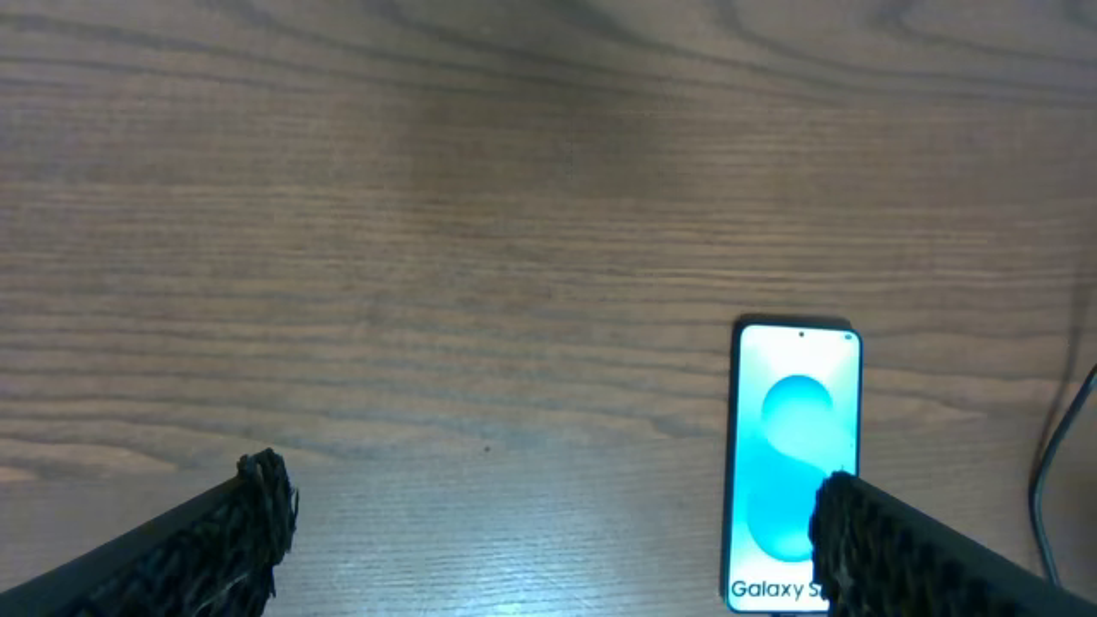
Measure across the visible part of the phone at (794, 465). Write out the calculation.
True size: about 7.6 cm
Edges: (727, 462), (858, 468)
Size in pixels = sqrt((858 - 727)^2 + (468 - 462)^2) = 131 px
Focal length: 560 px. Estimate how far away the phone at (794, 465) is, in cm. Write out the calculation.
Distance from the camera = focal length * true size / size in pixels = 560 * 7.6 / 131 = 32.5 cm
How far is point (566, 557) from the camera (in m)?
0.29
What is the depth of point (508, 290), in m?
0.30
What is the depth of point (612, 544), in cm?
29.8
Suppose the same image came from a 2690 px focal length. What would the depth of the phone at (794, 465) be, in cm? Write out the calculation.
Distance from the camera = focal length * true size / size in pixels = 2690 * 7.6 / 131 = 156.1 cm
